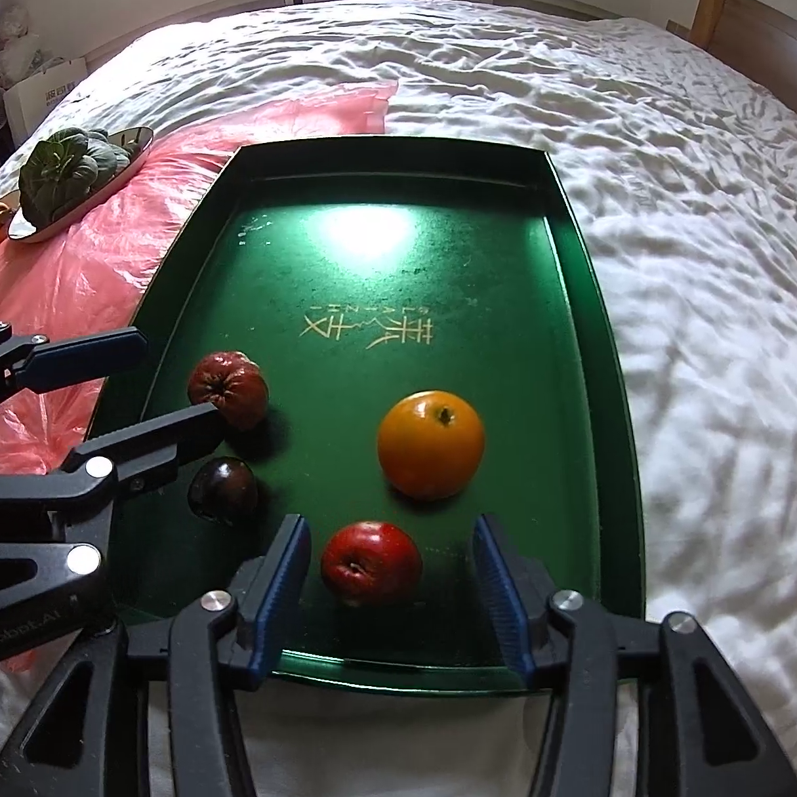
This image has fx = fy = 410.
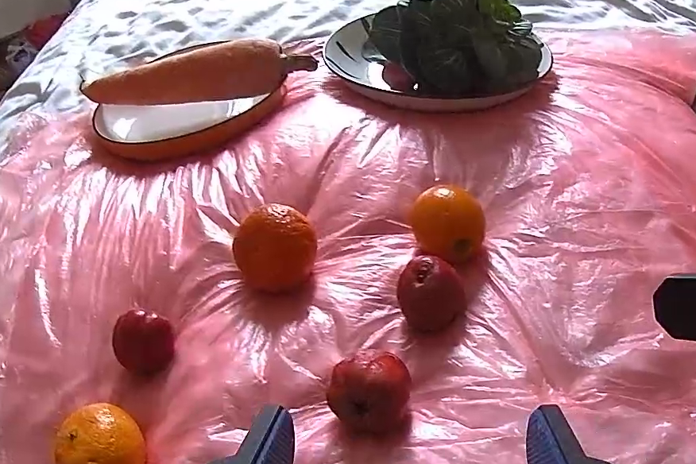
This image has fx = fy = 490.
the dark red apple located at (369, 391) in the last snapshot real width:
3.3 cm
